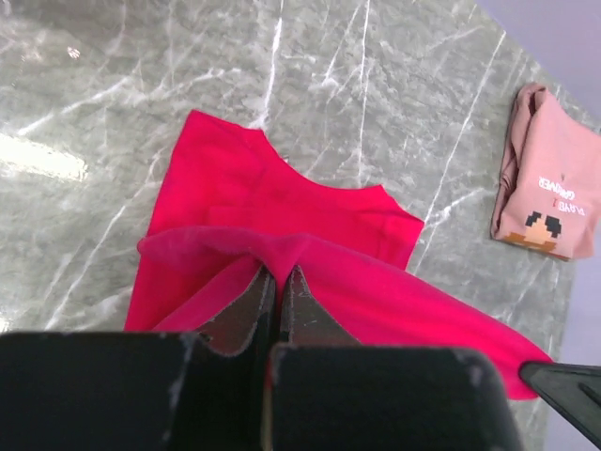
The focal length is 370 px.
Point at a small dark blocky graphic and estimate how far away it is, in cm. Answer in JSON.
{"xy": [537, 227], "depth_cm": 50.1}
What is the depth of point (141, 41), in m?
0.271
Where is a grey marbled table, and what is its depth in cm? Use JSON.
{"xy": [113, 85], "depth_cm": 26.4}
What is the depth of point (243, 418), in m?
0.062
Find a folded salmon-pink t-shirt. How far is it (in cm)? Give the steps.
Position in the image: (549, 173)
Edges: (540, 251), (564, 111)
Apparent size = sqrt((564 - 540)^2 + (251 - 111)^2) = 142 px
True size: about 20.3 cm
Distance from the camera = focal length * true size / apparent size = 370 * 20.3 / 142 = 52.9 cm
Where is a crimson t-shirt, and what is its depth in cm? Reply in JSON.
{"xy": [272, 201], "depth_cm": 32.7}
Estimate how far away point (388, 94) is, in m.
0.397
